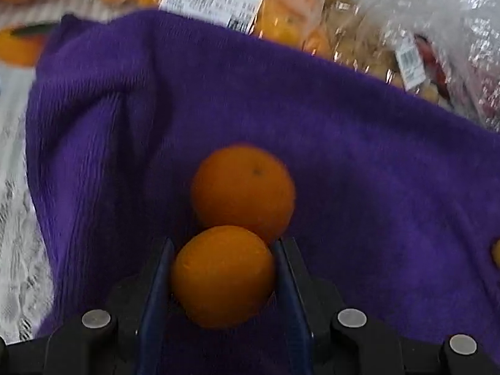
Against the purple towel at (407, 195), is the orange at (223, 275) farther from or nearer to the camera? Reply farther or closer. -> closer
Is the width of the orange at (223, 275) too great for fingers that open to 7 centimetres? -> No
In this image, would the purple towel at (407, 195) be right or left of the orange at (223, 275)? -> right
